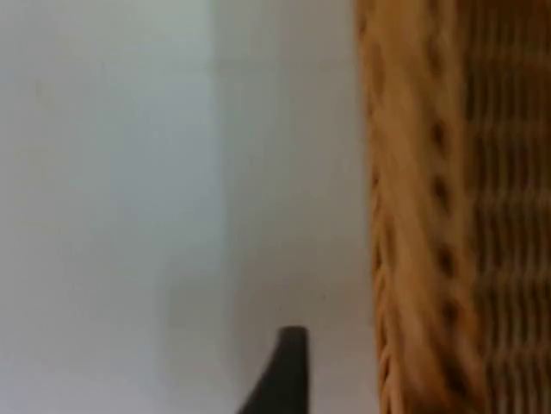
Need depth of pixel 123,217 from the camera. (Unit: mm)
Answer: 170
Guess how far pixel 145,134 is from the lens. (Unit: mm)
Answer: 176
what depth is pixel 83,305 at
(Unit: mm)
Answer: 164
